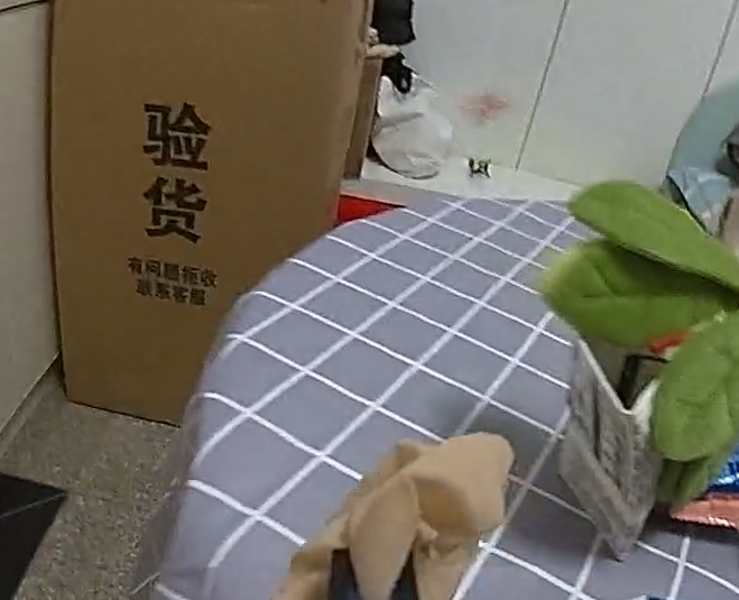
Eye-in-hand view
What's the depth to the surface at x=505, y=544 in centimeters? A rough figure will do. 22 centimeters.
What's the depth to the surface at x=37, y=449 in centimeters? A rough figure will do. 112 centimeters.
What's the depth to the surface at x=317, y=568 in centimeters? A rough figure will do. 12 centimeters.
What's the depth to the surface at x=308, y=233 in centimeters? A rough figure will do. 106 centimeters.
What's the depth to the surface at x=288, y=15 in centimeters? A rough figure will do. 88 centimeters.
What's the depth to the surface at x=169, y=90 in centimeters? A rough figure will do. 94 centimeters.
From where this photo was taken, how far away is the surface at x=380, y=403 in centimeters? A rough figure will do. 28 centimeters.
